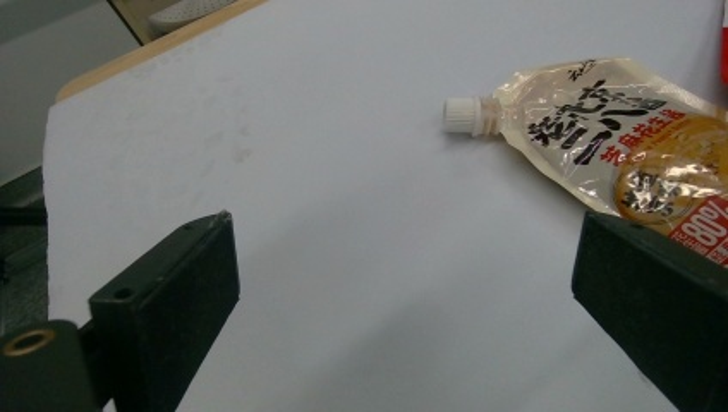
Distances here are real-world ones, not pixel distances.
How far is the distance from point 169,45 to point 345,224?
1.060 ft

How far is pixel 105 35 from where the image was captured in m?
1.11

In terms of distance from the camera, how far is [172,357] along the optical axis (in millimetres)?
67

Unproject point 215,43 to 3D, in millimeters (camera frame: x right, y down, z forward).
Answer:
(-129, -140, 320)

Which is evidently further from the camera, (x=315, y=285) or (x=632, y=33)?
(x=632, y=33)

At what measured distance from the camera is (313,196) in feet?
0.64

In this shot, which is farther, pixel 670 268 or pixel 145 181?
pixel 145 181

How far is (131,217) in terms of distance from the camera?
213 mm

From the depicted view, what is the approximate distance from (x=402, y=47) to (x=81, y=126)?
0.817 ft

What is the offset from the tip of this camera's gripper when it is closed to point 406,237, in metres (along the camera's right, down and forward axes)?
(0.009, 0.007, 0.056)

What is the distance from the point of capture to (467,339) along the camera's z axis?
13.9cm

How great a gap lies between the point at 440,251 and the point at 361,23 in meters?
0.21

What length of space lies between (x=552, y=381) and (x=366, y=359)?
0.213ft

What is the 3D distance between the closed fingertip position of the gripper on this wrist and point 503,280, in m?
0.06

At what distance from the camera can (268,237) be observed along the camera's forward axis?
0.18 metres

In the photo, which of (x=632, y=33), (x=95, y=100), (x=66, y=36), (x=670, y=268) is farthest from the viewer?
(x=66, y=36)

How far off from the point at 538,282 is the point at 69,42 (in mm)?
1402

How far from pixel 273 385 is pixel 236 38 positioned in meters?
0.28

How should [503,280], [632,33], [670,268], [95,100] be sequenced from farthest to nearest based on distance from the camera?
[95,100] → [632,33] → [503,280] → [670,268]

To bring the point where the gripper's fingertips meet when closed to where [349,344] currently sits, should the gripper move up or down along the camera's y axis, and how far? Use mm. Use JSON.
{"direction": "down", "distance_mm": 47}

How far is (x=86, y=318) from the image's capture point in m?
0.18

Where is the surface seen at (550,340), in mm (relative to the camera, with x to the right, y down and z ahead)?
(67, 48, 133)

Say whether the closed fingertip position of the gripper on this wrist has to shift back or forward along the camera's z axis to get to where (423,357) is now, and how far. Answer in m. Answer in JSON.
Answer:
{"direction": "forward", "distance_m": 0.025}

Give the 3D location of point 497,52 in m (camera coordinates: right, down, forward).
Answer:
(0.084, -0.097, 0.235)

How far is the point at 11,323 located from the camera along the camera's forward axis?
99.6 cm

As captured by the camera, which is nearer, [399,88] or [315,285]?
[315,285]

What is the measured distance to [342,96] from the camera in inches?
9.45
